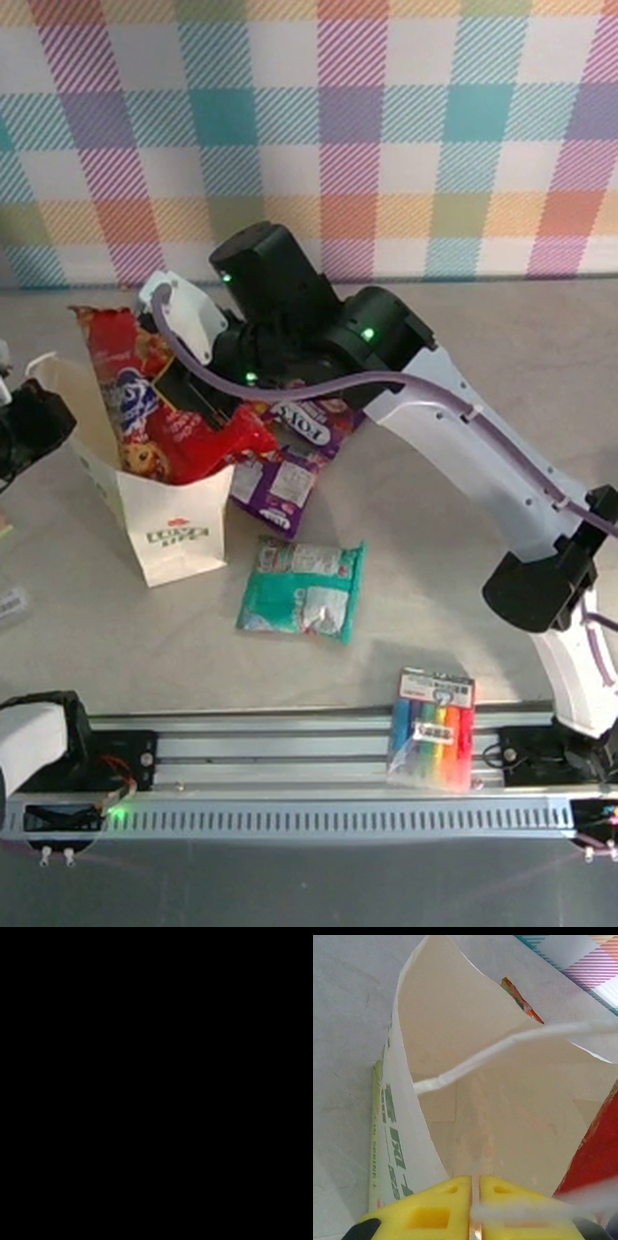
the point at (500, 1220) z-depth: 63 mm
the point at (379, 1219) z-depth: 64 mm
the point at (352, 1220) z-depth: 309 mm
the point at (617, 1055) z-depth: 634 mm
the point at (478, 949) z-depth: 467 mm
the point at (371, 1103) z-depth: 340 mm
